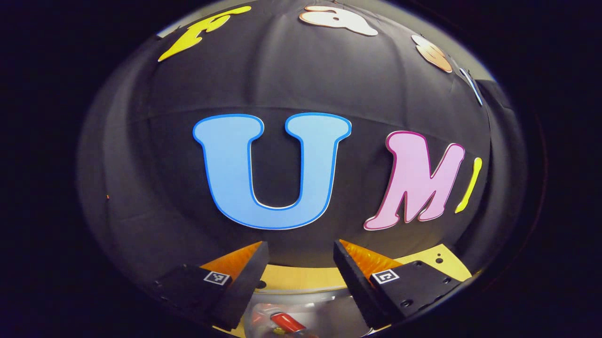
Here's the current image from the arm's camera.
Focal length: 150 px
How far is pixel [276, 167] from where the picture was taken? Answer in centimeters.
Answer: 30.7 centimeters
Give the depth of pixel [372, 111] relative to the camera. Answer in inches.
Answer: 10.8 inches
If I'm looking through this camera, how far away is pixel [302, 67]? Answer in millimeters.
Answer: 246 millimeters
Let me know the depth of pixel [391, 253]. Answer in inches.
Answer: 17.5 inches
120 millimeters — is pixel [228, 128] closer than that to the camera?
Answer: no
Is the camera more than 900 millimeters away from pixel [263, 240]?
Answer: no
